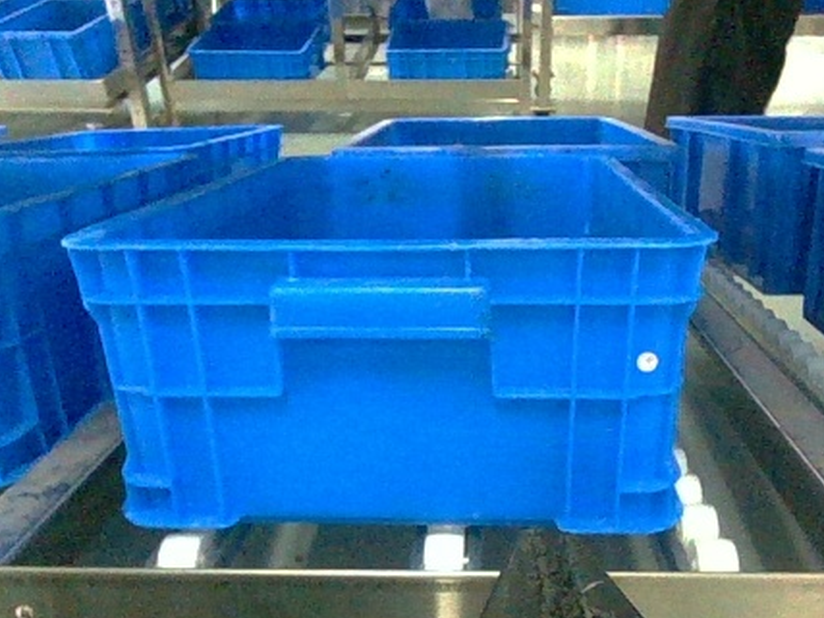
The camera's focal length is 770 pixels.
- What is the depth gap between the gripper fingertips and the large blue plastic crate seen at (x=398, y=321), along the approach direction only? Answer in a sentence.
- Along the gripper's pointing direction, the large blue plastic crate seen at (x=398, y=321) lies ahead of the fingertips by 9.9 in.
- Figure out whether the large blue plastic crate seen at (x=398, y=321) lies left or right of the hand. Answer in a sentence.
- To grasp the large blue plastic crate seen at (x=398, y=321), the jaws have to slide left.
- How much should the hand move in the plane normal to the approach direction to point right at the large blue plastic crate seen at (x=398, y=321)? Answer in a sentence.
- Aligning the claw with the large blue plastic crate seen at (x=398, y=321) in the gripper frame takes 1.8 in left and 3.3 in down.
